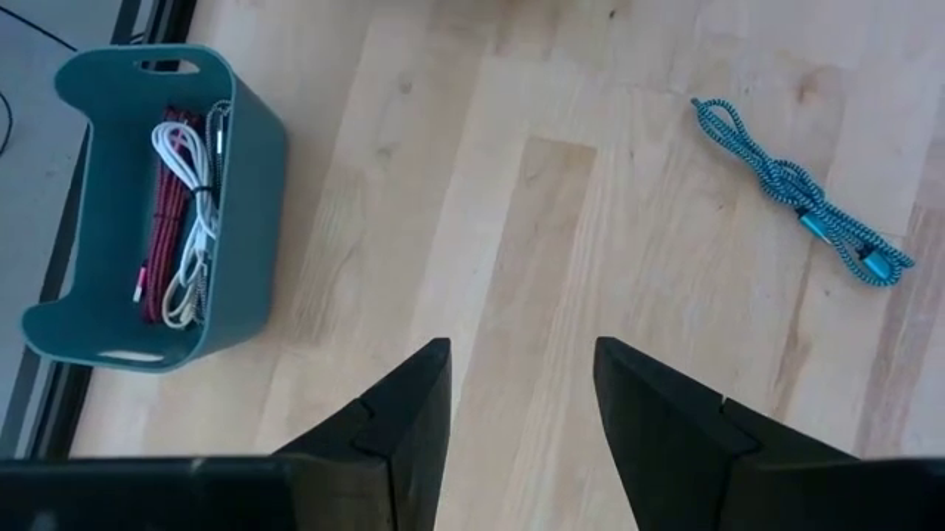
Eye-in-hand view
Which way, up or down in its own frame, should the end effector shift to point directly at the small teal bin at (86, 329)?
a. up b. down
b. down

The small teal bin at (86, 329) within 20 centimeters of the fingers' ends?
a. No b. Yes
a. No

